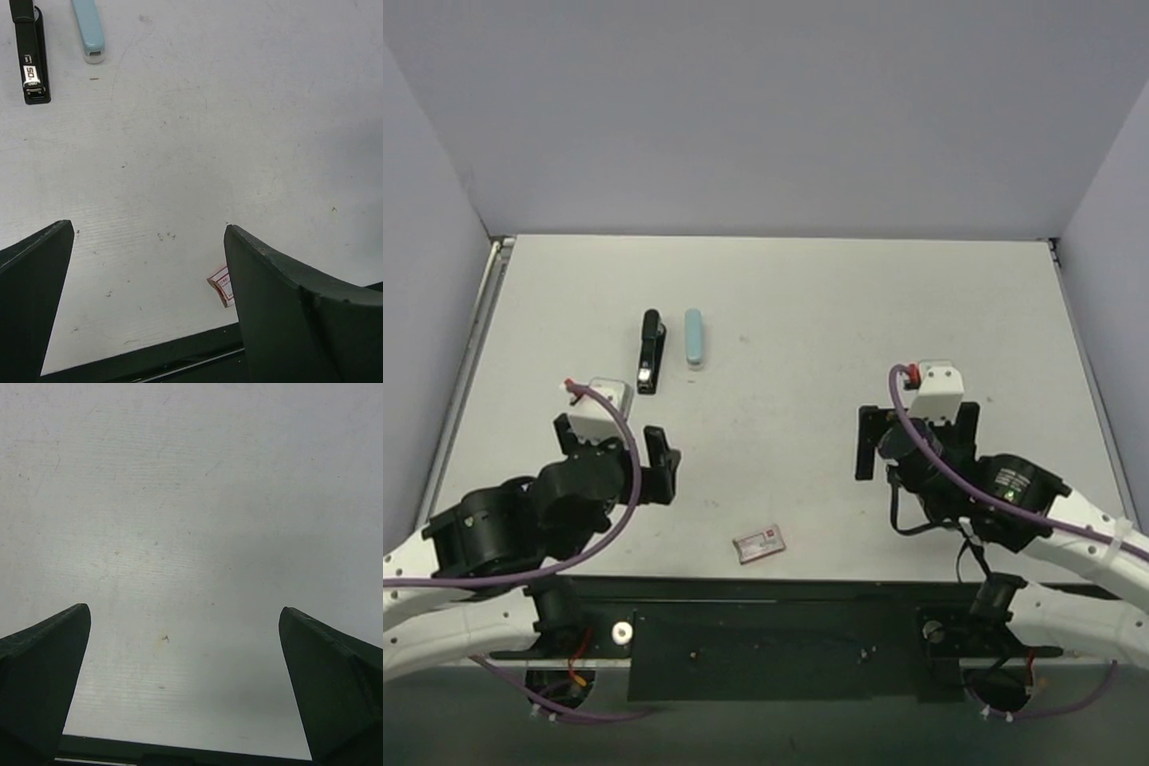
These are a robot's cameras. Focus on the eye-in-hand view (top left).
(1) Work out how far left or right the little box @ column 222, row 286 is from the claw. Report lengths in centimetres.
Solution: right by 7.9
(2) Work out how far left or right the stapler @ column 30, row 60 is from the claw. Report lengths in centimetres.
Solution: left by 15.4
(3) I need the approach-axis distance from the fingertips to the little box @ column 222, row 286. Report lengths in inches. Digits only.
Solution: 2.7
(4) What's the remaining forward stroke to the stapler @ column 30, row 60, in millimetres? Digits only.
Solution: 282
